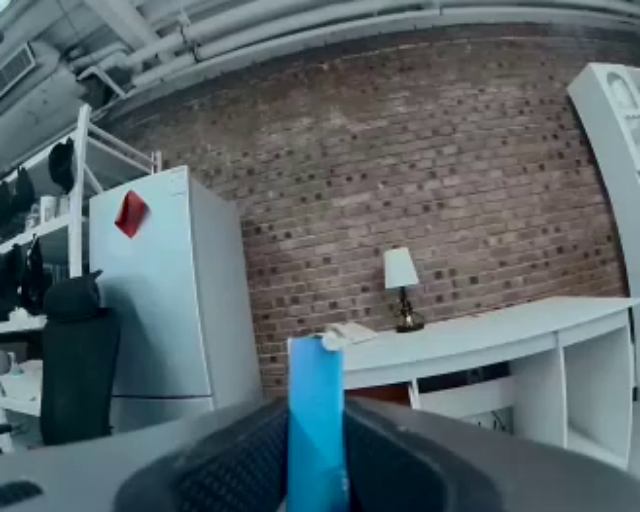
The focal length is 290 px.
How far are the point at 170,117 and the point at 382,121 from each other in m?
1.385

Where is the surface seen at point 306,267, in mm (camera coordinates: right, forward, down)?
(-70, 1501, 60)

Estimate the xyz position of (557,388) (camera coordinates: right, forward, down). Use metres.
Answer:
(0.795, 0.780, 0.441)

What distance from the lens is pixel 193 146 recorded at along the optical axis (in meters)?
1.687

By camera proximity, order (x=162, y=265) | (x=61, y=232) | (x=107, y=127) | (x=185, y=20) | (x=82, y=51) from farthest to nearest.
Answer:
(x=107, y=127) > (x=82, y=51) > (x=185, y=20) > (x=61, y=232) > (x=162, y=265)

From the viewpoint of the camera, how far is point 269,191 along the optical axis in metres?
1.575

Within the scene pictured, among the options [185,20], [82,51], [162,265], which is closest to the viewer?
[162,265]

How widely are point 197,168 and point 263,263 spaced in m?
0.736

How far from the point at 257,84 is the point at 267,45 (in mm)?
251

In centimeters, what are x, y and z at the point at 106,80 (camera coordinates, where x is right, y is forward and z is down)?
(-136.3, 145.9, -112.6)

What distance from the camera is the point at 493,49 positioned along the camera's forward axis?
1.477 metres

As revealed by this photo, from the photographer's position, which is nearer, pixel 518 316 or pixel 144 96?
pixel 518 316

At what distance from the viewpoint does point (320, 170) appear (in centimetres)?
154.7

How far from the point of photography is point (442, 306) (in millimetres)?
1378

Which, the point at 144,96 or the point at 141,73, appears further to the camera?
the point at 144,96

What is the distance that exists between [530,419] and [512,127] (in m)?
1.482

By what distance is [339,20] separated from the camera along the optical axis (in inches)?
57.62

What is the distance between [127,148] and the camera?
1.384m

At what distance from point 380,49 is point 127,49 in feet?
5.290

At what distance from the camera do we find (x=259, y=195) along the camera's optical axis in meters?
1.582

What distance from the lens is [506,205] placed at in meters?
1.380

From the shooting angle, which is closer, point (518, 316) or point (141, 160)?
point (518, 316)

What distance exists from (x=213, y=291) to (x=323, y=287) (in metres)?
0.586
